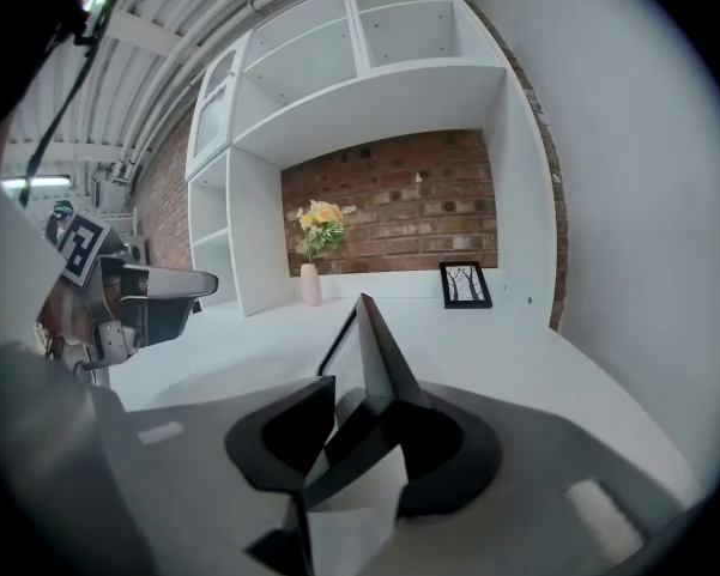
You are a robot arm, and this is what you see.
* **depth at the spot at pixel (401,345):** 26.6 cm
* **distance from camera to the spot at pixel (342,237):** 45.8 cm
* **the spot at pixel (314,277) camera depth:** 50.7 cm
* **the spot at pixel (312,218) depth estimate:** 45.2 cm
